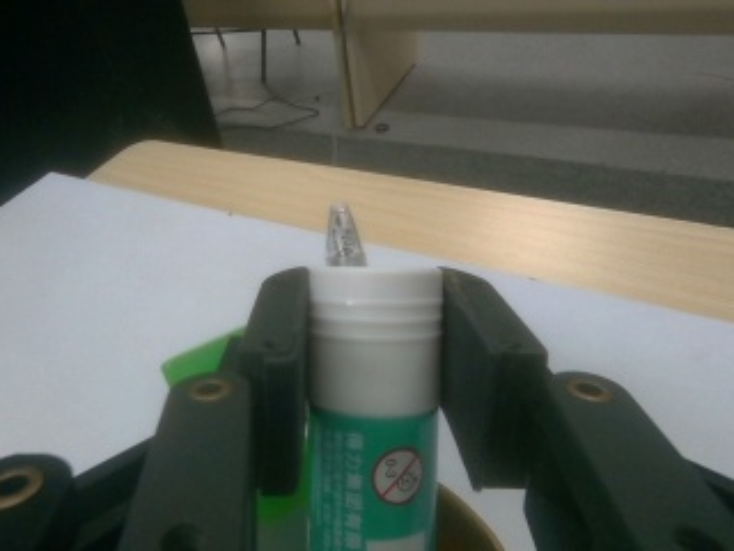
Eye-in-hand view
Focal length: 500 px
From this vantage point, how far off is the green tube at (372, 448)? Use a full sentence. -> Looking through the camera, the green tube at (372, 448) is about 0.084m away.
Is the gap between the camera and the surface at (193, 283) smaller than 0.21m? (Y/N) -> N.
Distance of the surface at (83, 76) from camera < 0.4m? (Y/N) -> N.
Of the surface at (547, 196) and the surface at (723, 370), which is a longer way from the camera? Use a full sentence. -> Looking at the surface at (547, 196) and the surface at (723, 370), the one further back is the surface at (547, 196).
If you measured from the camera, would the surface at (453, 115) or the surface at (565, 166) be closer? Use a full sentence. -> Of the surface at (453, 115) and the surface at (565, 166), the shallower in depth is the surface at (565, 166).
